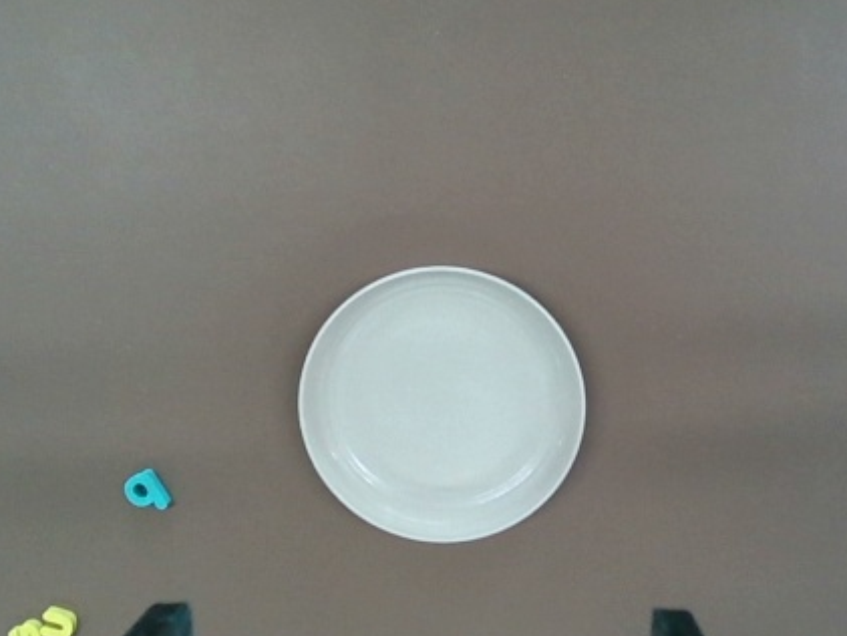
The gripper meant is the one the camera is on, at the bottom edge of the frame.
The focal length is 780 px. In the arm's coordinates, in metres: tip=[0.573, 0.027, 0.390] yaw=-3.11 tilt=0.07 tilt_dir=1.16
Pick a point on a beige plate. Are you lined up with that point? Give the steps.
Beige plate: at (443, 403)
Spot straight below the gripper: (476, 327)
Gap right in the picture ≈ -0.025 m
Gap up in the picture ≈ -0.055 m
Picture right, in the arm's axes = (cos(yaw), sin(yaw)) = (cos(-3.11), sin(-3.11)) = (-1.000, -0.032)
Picture up, in the arm's axes = (-sin(yaw), cos(yaw)) = (0.032, -1.000)
Move = gap right × picture right + gap up × picture up = -0.025 × (-1.000, -0.032) + (-0.055) × (0.032, -1.000) = (0.023, 0.056) m
New position = tip + move = (0.573, 0.027) + (0.023, 0.056) = (0.596, 0.083) m
Distance to move = √(0.023² + 0.056²) = 0.061 m
Lined up (within 0.02 m)? 0.061 ≥ 0.02, so no
